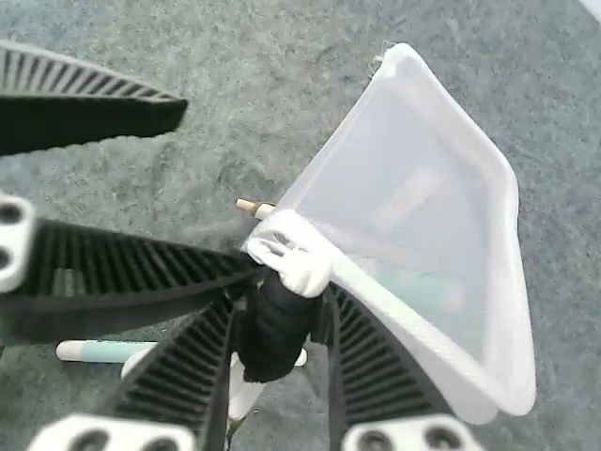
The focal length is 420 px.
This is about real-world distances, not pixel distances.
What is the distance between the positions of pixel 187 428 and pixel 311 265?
57 mm

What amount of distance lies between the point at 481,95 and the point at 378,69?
8.4 cm

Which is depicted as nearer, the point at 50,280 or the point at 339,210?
the point at 50,280

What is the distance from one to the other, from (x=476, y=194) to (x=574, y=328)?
113 millimetres

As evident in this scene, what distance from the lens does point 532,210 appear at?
1.023ft

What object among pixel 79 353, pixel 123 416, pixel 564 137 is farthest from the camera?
pixel 564 137

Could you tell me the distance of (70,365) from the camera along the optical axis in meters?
0.25

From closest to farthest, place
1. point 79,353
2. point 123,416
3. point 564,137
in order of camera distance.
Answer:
point 123,416
point 79,353
point 564,137

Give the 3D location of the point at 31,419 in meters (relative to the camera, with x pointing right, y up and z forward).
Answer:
(-0.160, -0.111, 0.242)

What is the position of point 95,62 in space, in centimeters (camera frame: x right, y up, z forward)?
(-15.1, 11.6, 30.2)

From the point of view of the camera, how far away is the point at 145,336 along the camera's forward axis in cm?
26.2

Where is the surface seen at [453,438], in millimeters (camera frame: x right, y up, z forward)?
(26, -38, 77)

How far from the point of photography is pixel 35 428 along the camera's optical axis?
242 mm

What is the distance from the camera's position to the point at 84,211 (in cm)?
27.2

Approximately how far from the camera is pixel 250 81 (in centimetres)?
31.0

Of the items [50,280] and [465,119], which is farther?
[465,119]

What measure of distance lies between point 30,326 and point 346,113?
10.13 inches

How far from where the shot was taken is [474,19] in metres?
0.36

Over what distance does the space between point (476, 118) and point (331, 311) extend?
0.863 ft

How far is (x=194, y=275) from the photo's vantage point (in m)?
0.13

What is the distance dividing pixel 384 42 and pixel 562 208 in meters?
0.18

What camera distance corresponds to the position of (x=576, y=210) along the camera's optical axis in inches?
12.52
